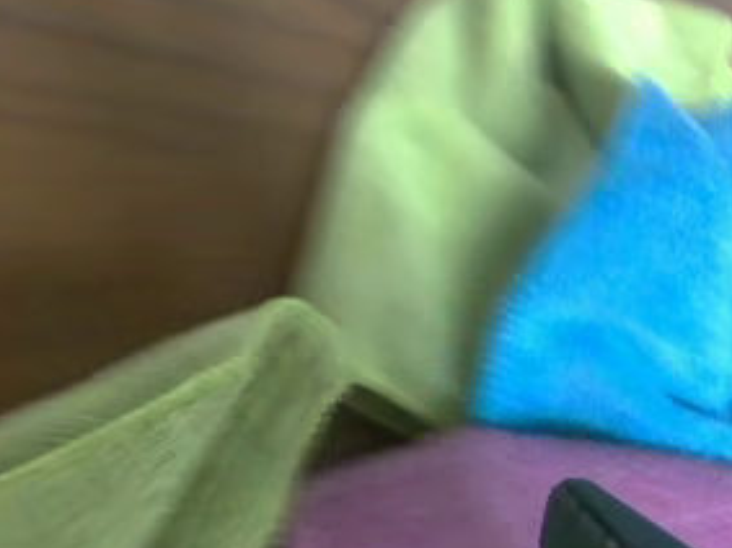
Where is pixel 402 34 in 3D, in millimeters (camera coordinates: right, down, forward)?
(11, -77, 272)

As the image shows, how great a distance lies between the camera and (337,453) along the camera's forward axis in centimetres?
21.5

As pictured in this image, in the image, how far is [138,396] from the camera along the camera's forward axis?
0.603 feet

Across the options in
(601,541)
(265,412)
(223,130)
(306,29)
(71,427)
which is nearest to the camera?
(601,541)

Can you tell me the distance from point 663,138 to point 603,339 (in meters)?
0.05

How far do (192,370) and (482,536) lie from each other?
0.07 m

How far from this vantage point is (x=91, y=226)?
0.644ft

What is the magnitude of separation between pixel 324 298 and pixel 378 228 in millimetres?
26

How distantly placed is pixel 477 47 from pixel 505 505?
0.14m

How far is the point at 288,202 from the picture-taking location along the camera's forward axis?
233 mm

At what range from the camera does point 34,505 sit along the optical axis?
163 mm

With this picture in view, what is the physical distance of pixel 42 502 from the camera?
164mm

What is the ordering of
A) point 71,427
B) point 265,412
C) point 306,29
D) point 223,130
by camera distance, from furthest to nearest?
point 306,29 > point 223,130 > point 265,412 > point 71,427

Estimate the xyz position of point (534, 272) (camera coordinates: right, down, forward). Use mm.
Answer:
(39, -1, 209)

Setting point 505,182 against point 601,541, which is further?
point 505,182

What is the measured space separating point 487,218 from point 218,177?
76 millimetres

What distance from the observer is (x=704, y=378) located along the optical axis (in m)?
0.22

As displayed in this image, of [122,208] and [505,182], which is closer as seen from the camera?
[122,208]

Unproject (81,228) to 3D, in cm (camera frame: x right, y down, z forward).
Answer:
(-6.8, -1.1, 19.4)

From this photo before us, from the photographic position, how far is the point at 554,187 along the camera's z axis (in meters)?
0.25

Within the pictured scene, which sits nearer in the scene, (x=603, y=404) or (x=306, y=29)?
(x=603, y=404)

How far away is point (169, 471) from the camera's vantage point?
181mm

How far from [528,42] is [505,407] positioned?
0.12 metres
